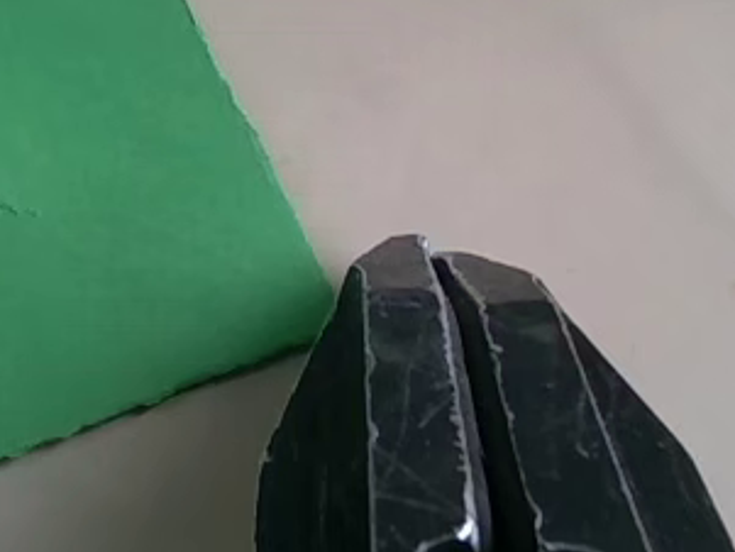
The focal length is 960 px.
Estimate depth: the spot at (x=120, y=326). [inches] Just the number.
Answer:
4.0
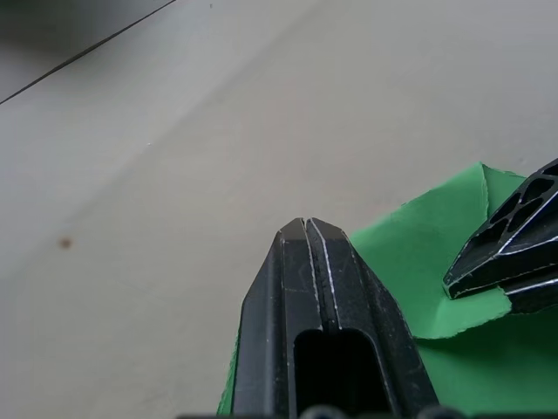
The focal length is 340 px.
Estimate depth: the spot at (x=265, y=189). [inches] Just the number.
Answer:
4.4
